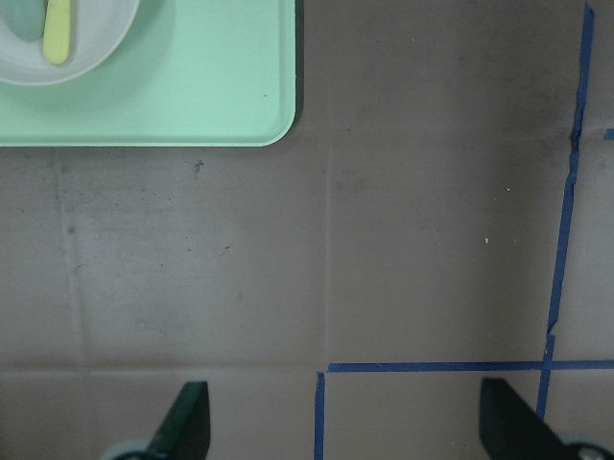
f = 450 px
Q1. Looking at a transparency of this image from its reverse side, is the light-green tray at (199, 74) to the right or left?
A: right
B: left
A1. A

Q2. If the round off-white plate at (101, 21) gets towed away from the middle of the image, which side goes first, right or left?
A: right
B: left
A2. B

